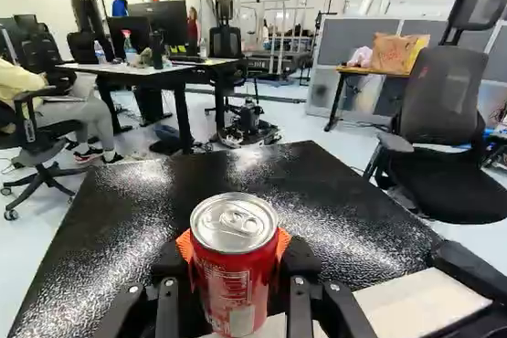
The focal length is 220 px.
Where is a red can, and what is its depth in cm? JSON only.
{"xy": [236, 279], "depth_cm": 12.6}
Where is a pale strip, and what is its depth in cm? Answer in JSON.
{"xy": [424, 308], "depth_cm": 19.5}
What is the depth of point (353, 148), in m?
2.38
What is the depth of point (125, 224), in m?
0.28
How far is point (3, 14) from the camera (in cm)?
409.3
